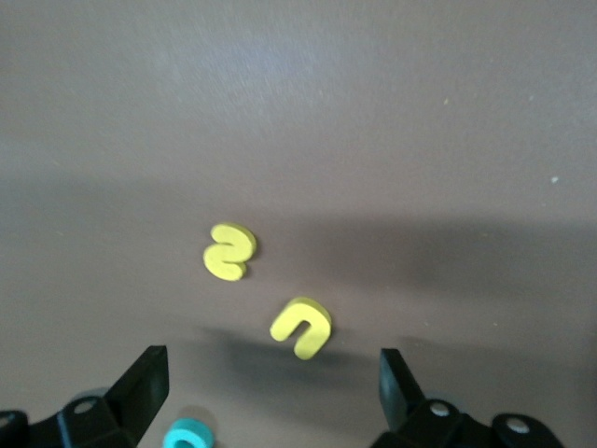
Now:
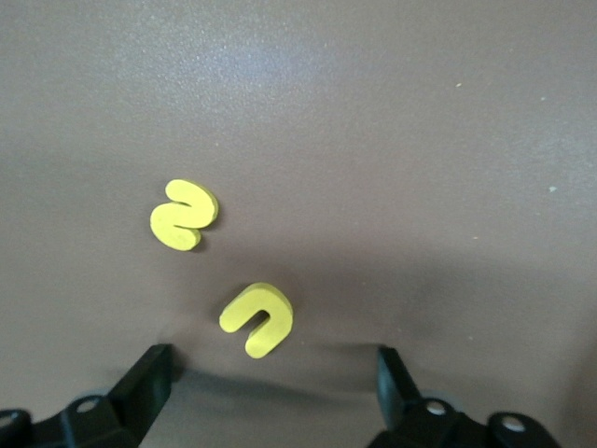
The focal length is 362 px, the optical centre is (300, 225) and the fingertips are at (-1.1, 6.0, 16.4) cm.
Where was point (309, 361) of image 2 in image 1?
[350, 357]
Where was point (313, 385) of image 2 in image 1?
[358, 376]
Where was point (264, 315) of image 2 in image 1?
[306, 324]
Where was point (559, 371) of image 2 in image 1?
[589, 346]
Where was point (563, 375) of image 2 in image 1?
[594, 349]
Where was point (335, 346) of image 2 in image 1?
[371, 343]
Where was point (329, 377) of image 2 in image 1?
[370, 368]
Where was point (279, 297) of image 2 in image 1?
[316, 309]
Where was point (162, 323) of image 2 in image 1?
[224, 336]
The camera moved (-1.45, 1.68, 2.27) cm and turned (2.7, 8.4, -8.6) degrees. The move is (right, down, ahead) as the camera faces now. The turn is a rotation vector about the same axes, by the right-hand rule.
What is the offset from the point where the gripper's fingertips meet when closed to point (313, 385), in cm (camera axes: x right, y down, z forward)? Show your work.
In image 1: (358, 376)
Lens distortion: small
Without the rotation = (358, 376) rotated by (-2.7, -8.4, 8.6) degrees = (281, 398)
Shift in x = 281 - 313 = -32 px
Pixels from centre = 281 - 300 = -19 px
Depth = (focal length · move right - pixels from centre · move ahead) / shift = (362 · (-1.45) - (-19) · 2.27) / (-32) = (-524.9 - (-43.13)) / (-32) = -481.77 / (-32) = 15.1 cm
Right of the camera = (x - centre x) · depth / focal length = (313 - 300) · 15.1 / 362 = 0.5 cm
Down from the camera = (y - centre y) · depth / focal length = (385 - 225) · 15.1 / 362 = 6.7 cm
From the fingertips = (right, down, depth) - fingertips = (0.5, 6.7, 15.1) - (-1.1, 6.0, 16.4) = (1.6, 0.7, -1.3) cm
If I closed now, would that point be between the fingertips? yes
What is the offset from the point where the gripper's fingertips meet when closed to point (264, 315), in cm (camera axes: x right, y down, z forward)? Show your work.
In image 1: (306, 324)
Lens distortion: small
Without the rotation = (306, 324) rotated by (-2.7, -8.4, 8.6) degrees = (236, 340)
Shift in x = 236 - 264 = -28 px
Pixels from centre = 236 - 300 = -64 px
Depth = (focal length · move right - pixels from centre · move ahead) / shift = (362 · (-1.45) - (-64) · 2.27) / (-28) = (-524.9 - (-145.28)) / (-28) = -379.62 / (-28) = 13.6 cm
Right of the camera = (x - centre x) · depth / focal length = (264 - 300) · 13.6 / 362 = -1.4 cm
Down from the camera = (y - centre y) · depth / focal length = (315 - 225) · 13.6 / 362 = 3.4 cm
From the fingertips = (right, down, depth) - fingertips = (-1.4, 3.4, 13.6) - (-1.1, 6.0, 16.4) = (-0.3, -2.6, -2.8) cm
If I closed now, would that point be between the fingertips? no
